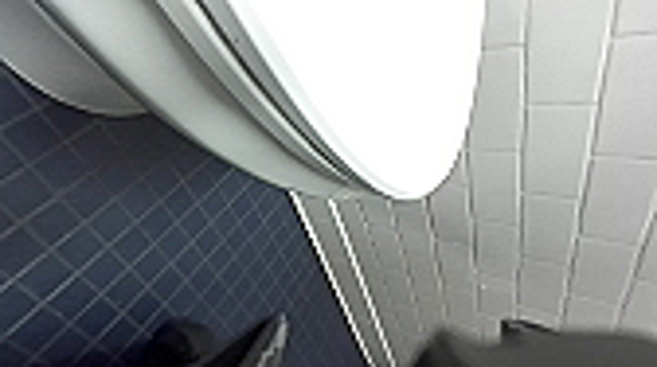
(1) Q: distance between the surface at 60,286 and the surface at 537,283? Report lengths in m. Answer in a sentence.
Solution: It comes to 0.791 m.
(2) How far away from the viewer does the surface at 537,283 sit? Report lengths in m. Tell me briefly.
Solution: Maybe 0.657 m.
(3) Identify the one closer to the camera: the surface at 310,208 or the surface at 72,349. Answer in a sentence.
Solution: The nearer one is the surface at 72,349.
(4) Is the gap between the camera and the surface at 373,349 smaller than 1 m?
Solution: no
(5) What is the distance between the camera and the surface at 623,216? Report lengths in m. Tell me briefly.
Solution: Close to 0.495 m.
